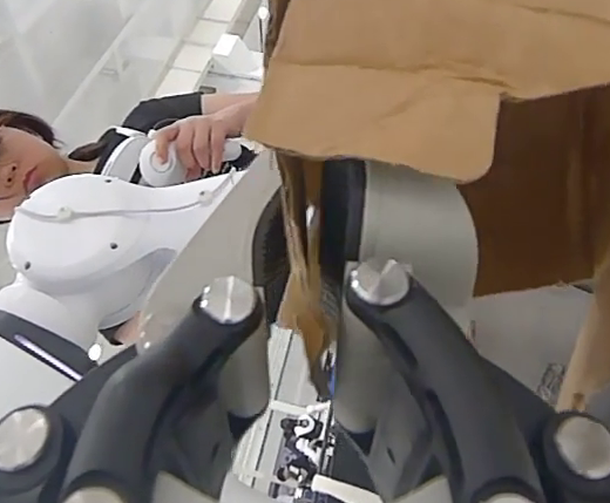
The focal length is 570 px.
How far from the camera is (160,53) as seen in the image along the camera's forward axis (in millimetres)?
5145

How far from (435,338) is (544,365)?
2.181 feet

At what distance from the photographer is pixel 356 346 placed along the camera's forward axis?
3.53 inches

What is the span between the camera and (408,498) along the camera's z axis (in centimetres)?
6.7

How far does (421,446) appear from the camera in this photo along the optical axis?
0.078m

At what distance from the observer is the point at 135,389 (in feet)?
0.248

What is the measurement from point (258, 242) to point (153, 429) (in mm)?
41

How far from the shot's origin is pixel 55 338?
18.01 inches

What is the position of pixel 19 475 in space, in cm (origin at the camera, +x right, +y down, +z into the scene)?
(-3.3, 2.5, 7.0)

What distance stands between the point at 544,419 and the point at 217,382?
0.147 feet

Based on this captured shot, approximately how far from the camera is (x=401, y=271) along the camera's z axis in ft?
0.296

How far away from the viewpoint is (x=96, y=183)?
516 millimetres

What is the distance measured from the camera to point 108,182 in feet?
1.705

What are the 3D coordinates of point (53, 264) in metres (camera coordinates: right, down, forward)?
(-0.208, 0.009, 0.479)

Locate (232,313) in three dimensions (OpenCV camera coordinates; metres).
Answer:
(-0.011, 0.009, 0.086)
